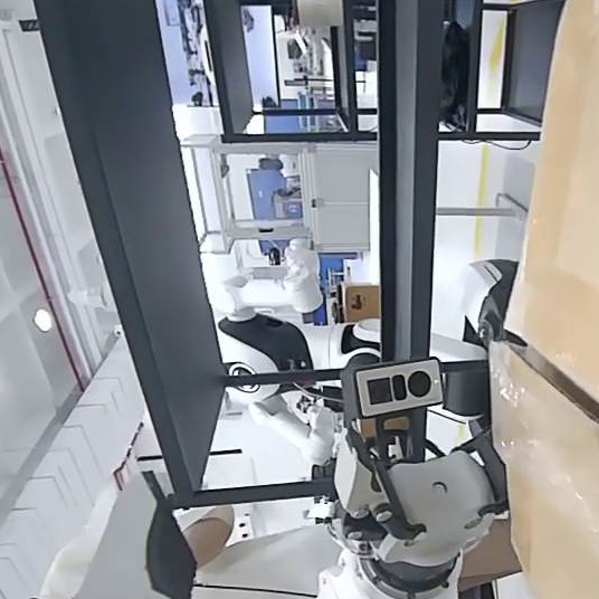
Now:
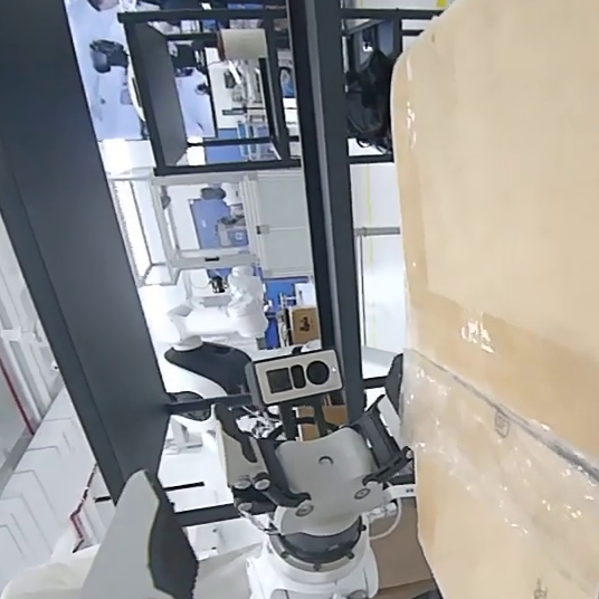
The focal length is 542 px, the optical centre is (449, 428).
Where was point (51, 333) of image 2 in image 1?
[120, 299]
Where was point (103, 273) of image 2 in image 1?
[172, 241]
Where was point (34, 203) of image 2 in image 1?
[111, 166]
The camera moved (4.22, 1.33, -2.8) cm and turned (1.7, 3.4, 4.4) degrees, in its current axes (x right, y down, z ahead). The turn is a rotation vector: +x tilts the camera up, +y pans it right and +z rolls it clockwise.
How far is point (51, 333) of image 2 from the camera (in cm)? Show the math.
In image 1: (120, 299)
Lens distortion: too large to triangulate
Estimated depth ≈ 57.7 cm
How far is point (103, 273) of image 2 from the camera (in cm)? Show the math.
In image 1: (172, 241)
Lens distortion: too large to triangulate
Estimated depth ≈ 70.8 cm
